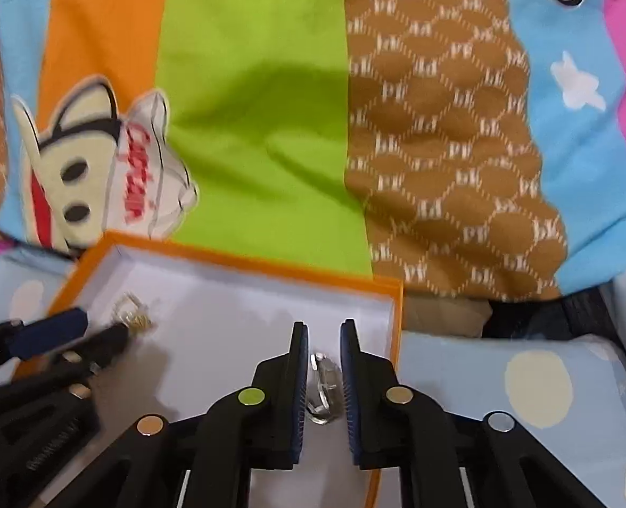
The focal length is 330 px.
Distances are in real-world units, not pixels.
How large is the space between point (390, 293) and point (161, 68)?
9.13 inches

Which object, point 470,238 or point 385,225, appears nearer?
point 470,238

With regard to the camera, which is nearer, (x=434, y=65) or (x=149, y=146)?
(x=434, y=65)

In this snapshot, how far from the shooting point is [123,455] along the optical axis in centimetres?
5.4

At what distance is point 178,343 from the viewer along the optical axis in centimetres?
18.1

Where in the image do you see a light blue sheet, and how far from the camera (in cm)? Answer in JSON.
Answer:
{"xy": [535, 389], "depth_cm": 14.9}

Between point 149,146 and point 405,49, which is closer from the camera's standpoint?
point 405,49

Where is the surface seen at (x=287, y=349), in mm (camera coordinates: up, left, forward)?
(-53, 15, 179)

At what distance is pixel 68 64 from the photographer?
193 mm

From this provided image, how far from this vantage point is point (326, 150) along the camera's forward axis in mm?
228

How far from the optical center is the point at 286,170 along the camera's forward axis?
240 mm

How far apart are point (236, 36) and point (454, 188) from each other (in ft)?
0.605

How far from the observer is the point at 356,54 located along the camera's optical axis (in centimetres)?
19.1

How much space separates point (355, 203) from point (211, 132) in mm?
120

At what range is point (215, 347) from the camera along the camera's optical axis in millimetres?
180

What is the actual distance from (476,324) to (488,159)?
0.122m

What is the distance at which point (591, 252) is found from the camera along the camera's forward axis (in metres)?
0.169

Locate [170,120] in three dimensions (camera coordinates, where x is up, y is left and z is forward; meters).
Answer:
(0.102, 0.110, 0.221)
